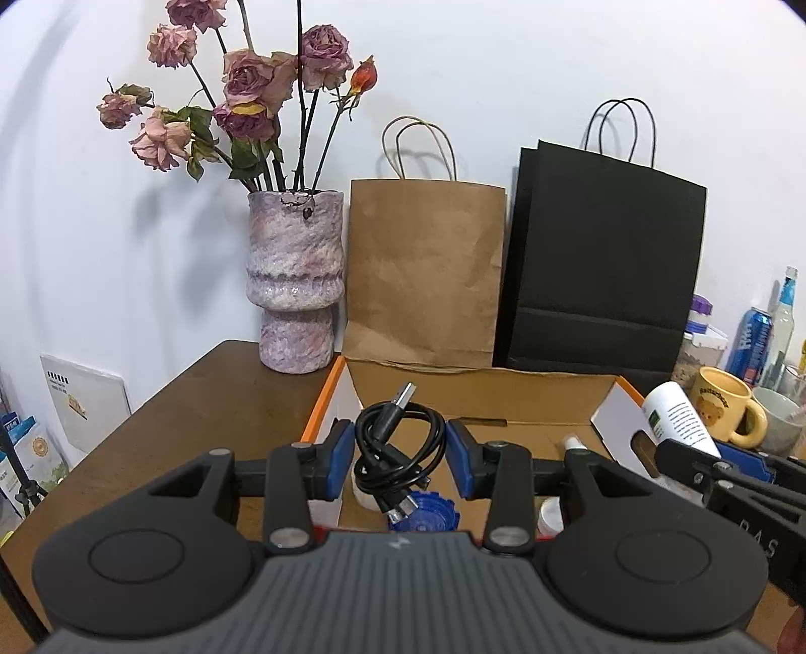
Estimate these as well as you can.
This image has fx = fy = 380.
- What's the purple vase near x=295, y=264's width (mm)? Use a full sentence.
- The width across the purple vase near x=295, y=264 works out to 130 mm.
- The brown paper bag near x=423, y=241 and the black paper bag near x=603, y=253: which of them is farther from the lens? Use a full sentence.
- From the camera's viewpoint, the farther of the brown paper bag near x=423, y=241 and the black paper bag near x=603, y=253 is the brown paper bag.
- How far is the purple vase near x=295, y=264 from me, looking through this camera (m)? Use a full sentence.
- The purple vase near x=295, y=264 appears at a camera distance of 0.44 m.
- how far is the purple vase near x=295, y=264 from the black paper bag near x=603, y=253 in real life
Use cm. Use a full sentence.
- The straight-line distance between the black paper bag near x=603, y=253 and the purple vase near x=295, y=264 is 38 cm.
